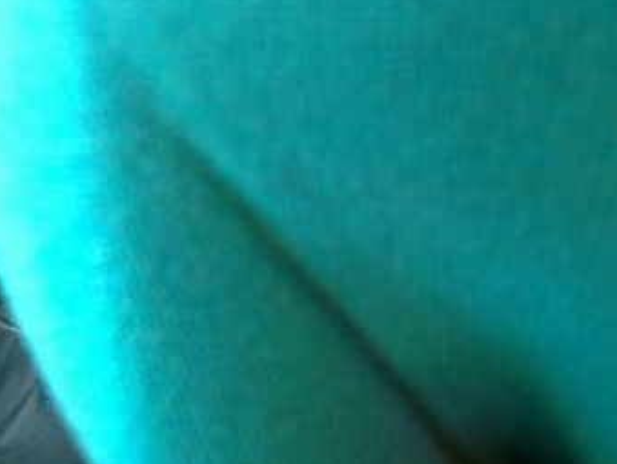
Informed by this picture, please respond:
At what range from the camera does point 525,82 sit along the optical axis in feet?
0.16

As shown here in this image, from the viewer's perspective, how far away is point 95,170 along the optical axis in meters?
0.05

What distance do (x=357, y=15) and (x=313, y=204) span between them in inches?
0.54

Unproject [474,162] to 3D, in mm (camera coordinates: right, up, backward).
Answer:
(12, 5, -51)

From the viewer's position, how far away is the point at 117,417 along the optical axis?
0.06m

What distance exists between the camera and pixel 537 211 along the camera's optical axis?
5.2 cm

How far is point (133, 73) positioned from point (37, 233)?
15 millimetres

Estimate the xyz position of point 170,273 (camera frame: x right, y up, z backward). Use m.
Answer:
(-0.010, -0.003, -0.052)

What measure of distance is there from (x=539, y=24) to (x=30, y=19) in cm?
3.5

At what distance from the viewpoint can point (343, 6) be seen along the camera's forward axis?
0.05 metres

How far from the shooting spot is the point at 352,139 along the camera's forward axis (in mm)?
51

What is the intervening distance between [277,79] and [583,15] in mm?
21

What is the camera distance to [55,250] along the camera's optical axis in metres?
0.06

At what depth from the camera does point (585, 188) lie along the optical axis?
0.05 meters

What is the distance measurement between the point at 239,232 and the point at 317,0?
0.02 metres

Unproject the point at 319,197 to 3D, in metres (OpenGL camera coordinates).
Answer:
(0.001, 0.003, -0.053)

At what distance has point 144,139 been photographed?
0.05 m

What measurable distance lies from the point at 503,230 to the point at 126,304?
0.093ft
